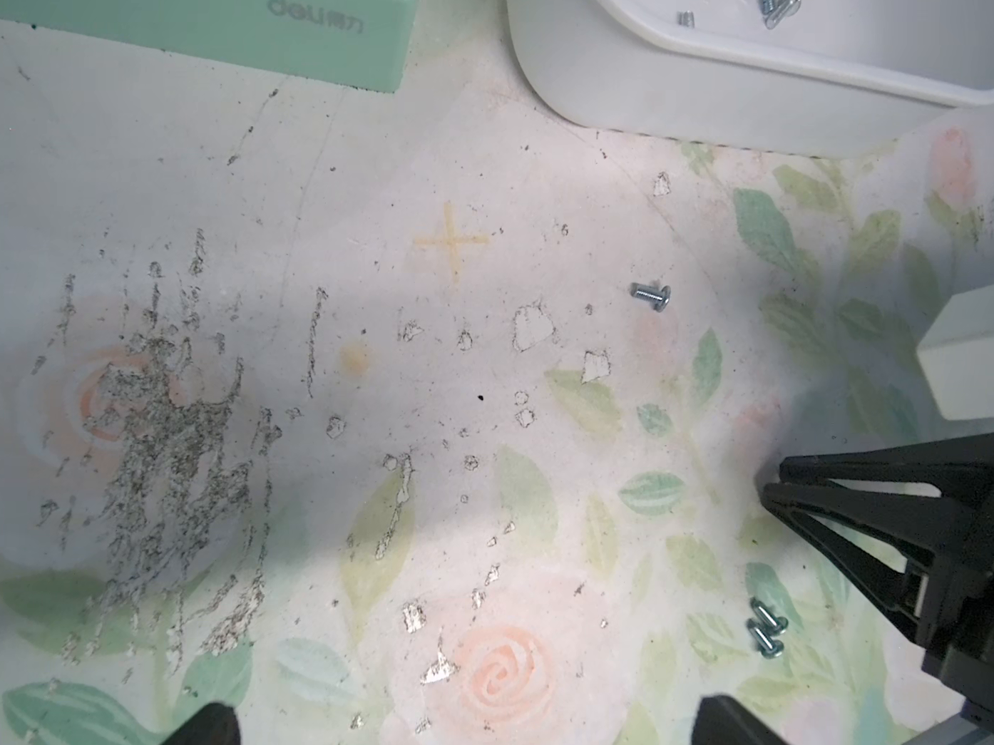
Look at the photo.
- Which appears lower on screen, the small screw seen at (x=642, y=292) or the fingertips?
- The fingertips
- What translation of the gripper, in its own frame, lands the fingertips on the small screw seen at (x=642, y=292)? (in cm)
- Right by 8 cm, up by 4 cm, forward by 17 cm
